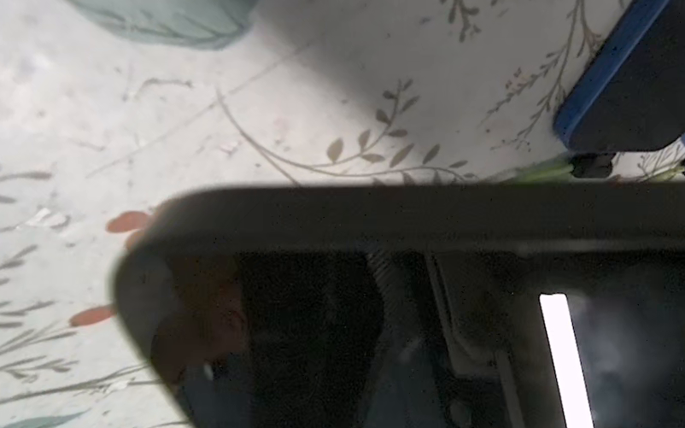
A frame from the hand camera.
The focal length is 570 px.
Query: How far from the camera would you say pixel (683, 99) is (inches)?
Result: 6.9 inches
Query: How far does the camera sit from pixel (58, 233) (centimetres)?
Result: 12.9 centimetres
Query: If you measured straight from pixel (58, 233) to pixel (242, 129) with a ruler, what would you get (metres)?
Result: 0.038 metres
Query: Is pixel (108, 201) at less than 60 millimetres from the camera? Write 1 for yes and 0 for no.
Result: 0
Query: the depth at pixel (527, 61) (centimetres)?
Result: 14.2 centimetres
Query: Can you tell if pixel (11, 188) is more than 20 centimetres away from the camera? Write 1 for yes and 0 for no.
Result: 0
